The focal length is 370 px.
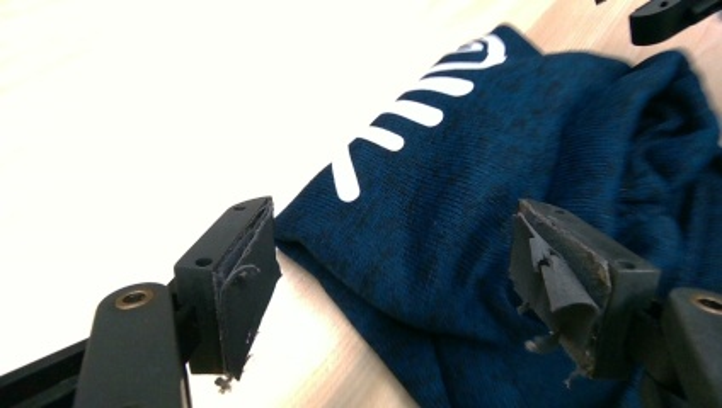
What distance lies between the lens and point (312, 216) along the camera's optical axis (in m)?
0.173

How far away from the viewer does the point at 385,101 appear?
24.1cm

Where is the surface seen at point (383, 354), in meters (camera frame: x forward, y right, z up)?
(0.153, 0.010, -0.063)

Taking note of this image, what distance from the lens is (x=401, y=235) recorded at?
0.534ft

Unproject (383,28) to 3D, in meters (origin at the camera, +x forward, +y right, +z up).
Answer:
(0.287, 0.019, 0.137)

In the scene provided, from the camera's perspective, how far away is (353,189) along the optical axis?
6.90 inches

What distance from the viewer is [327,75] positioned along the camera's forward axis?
0.823 feet

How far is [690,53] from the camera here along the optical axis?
0.294 m

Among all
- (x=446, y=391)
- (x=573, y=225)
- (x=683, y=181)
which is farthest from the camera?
(x=683, y=181)

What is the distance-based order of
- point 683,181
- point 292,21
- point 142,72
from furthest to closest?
1. point 292,21
2. point 142,72
3. point 683,181

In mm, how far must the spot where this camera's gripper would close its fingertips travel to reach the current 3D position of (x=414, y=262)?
50

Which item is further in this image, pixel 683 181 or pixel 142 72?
pixel 142 72

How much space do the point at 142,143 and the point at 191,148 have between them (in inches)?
1.12

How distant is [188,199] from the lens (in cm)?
19.0

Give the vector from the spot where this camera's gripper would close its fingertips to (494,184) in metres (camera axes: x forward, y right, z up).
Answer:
(0.045, 0.047, 0.015)

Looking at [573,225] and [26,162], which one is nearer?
[573,225]

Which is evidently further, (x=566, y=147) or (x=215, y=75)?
(x=215, y=75)

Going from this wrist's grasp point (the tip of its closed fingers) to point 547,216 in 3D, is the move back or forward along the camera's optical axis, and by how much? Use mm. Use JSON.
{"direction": "back", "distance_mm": 22}

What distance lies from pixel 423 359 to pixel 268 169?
0.125 meters

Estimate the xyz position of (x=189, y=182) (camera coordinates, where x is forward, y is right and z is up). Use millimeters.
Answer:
(196, -90, 11)

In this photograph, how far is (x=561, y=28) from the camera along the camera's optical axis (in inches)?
12.03

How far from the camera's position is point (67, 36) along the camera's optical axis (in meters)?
0.257

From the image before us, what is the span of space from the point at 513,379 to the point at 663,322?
0.101m

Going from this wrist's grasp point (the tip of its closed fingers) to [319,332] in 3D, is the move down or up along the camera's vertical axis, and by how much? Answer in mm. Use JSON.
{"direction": "down", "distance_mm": 49}

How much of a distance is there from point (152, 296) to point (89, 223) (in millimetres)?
146

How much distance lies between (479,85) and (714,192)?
0.142 m

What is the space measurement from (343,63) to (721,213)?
9.23 inches
